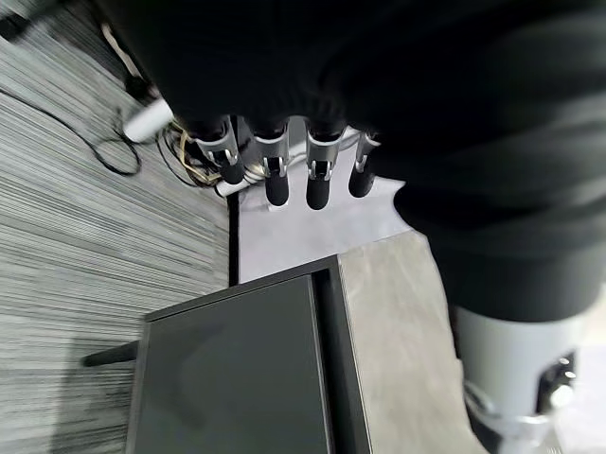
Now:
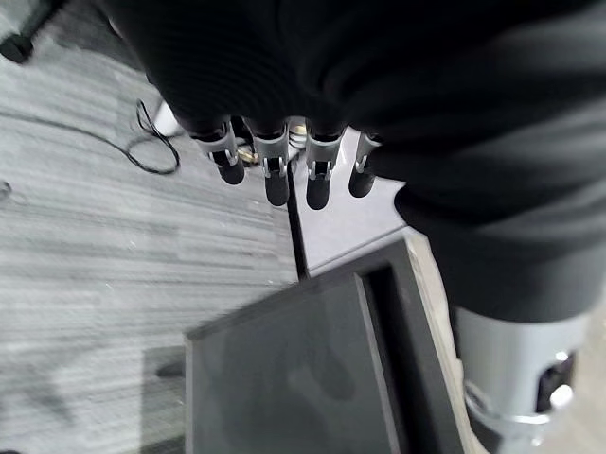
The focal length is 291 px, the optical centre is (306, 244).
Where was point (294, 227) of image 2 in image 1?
[233, 248]
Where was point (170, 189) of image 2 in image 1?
[126, 190]
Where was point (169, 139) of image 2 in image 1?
[135, 145]
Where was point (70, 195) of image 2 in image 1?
[31, 173]
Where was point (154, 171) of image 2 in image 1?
[115, 170]
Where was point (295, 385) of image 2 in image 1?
[252, 348]
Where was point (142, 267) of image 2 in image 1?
[86, 256]
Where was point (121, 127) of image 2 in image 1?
[92, 123]
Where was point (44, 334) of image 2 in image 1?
out of view
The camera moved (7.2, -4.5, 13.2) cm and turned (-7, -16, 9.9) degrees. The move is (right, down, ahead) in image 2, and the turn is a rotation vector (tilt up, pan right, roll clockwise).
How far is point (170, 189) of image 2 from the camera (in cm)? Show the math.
Match in image 1: (126, 190)
Lens distortion: small
Without the rotation = (126, 190) rotated by (7, 16, -9.9) degrees = (213, 184)
Shift in x = 213 - 170 = 43 px
Pixels from centre = 213 - 306 = -93 px
Depth = (focal length · move right - pixels from centre · move ahead) / shift = (291 · 7.2 - (-93) · 13.2) / 43 = (2095.2 - (-1227.6)) / 43 = 3322.8 / 43 = 77.3 cm
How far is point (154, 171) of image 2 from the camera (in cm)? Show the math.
Match in image 1: (115, 170)
Lens distortion: small
Without the rotation = (115, 170) rotated by (7, 16, -9.9) degrees = (200, 168)
Shift in x = 200 - 154 = 46 px
Pixels from centre = 200 - 306 = -106 px
Depth = (focal length · move right - pixels from centre · move ahead) / shift = (291 · 7.2 - (-106) · 13.2) / 46 = (2095.2 - (-1399.2)) / 46 = 3494.4 / 46 = 76.0 cm
